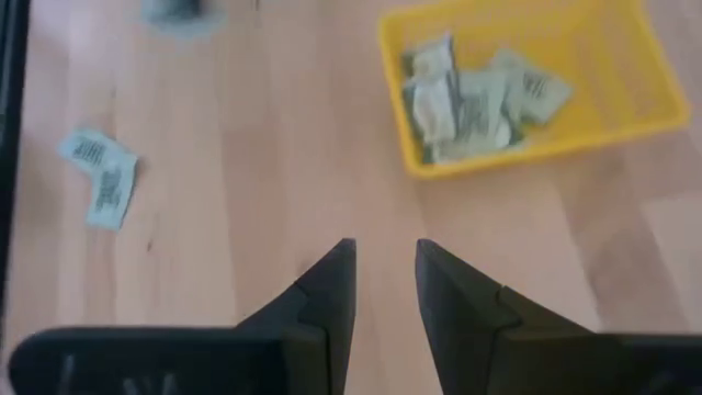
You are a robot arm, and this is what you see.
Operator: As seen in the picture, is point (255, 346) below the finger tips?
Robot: yes
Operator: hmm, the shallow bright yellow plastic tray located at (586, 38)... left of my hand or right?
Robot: right
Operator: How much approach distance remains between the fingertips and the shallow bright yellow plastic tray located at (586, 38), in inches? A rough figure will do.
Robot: 7
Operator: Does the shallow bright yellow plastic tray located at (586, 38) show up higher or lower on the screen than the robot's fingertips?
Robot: higher
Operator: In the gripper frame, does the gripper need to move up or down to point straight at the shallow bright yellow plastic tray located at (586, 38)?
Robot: up
